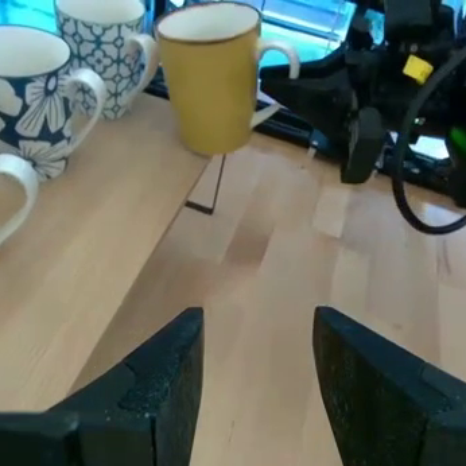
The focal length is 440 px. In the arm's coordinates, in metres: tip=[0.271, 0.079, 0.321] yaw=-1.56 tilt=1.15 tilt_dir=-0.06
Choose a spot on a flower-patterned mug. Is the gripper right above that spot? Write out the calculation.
Flower-patterned mug: pixel (16, 73)
Spot straight below the gripper: below the picture
Offset right in the picture ≈ -0.153 m
Offset up in the picture ≈ 0.262 m
Picture right, in the arm's axes = (cos(yaw), sin(yaw)) = (cos(-1.56), sin(-1.56)) = (0.011, -1.000)
Picture up, in the arm's axes = (-sin(yaw), cos(yaw)) = (1.000, 0.011)
Move = offset right × picture right + offset up × picture up = -0.153 × (0.011, -1.000) + 0.262 × (1.000, 0.011) = (0.260, 0.156) m
Target = tip + move = (0.271, 0.079) + (0.260, 0.156) = (0.531, 0.235) m
Distance to move = √(0.260² + 0.156²) = 0.303 m
Lined up (within 0.02 m)? 0.303 ≥ 0.02, so no
